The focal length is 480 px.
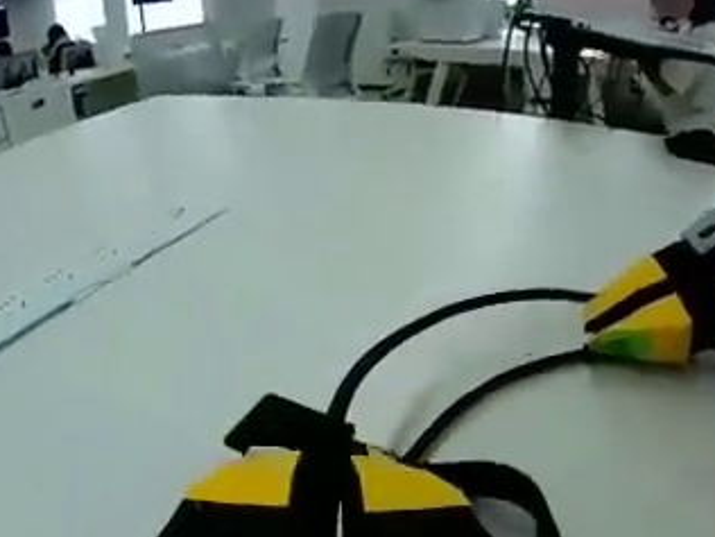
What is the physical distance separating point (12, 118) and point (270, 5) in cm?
274.6

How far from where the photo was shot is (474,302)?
0.26 metres

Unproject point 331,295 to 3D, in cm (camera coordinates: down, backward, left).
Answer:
(1.6, -28.4, 1.5)

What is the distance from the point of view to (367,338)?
0.25 metres

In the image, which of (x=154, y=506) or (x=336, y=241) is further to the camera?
(x=336, y=241)

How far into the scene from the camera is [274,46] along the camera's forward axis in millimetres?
3288

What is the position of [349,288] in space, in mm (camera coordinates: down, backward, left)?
(12, -289, 5)

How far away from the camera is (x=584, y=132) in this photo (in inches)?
23.88

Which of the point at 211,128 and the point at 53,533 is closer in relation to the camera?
the point at 53,533

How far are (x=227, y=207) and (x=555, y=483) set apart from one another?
1.105ft

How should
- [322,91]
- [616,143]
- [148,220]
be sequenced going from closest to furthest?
1. [148,220]
2. [616,143]
3. [322,91]

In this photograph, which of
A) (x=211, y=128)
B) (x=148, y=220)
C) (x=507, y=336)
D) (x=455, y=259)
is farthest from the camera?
(x=211, y=128)

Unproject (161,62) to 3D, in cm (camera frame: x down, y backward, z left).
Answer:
(-99.0, -201.9, 94.0)

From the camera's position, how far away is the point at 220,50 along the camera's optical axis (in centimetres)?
217.9

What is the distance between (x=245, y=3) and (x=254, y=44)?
108.2cm

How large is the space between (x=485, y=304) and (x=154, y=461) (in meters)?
0.19

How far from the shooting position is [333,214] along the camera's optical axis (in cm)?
38.3

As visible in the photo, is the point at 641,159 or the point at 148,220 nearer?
the point at 148,220

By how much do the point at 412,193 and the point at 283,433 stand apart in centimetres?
28.1

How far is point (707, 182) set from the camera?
438 millimetres

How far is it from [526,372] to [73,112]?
2454 mm

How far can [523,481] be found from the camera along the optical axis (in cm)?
14.7

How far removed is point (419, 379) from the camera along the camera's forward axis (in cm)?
22.1
